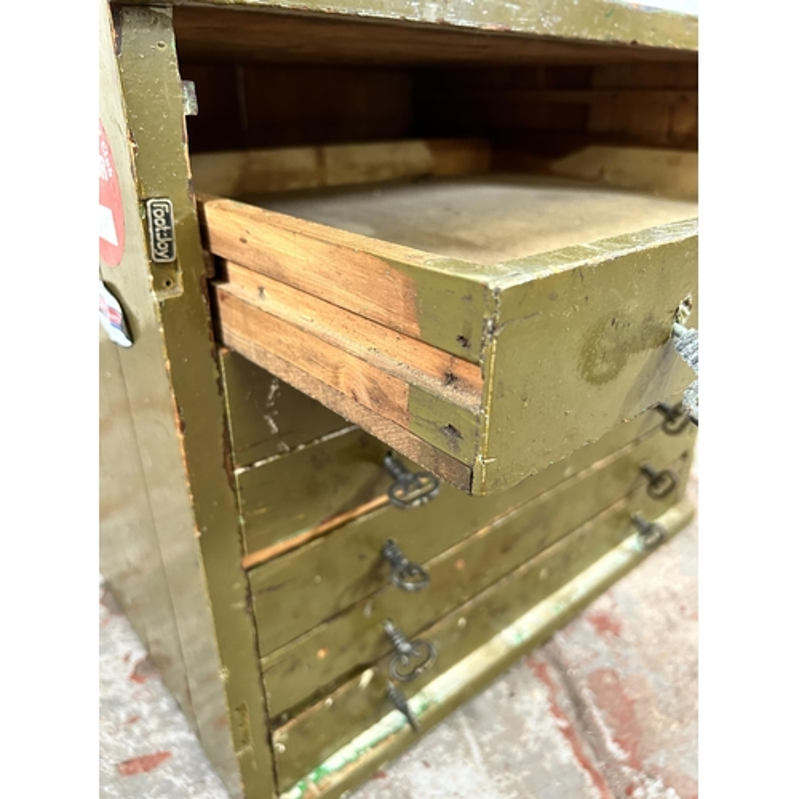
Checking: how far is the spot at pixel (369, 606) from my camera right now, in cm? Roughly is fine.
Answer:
Close to 85 centimetres.
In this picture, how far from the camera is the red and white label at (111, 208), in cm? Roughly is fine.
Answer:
It's roughly 64 centimetres from the lens.
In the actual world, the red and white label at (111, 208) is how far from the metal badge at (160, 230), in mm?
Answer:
Roughly 51 millimetres in a straight line.
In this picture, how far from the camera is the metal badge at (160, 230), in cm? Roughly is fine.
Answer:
Approximately 61 centimetres.
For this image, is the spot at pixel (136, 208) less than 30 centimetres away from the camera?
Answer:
No
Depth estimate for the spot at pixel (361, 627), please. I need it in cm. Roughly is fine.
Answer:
Depth: 85 centimetres.
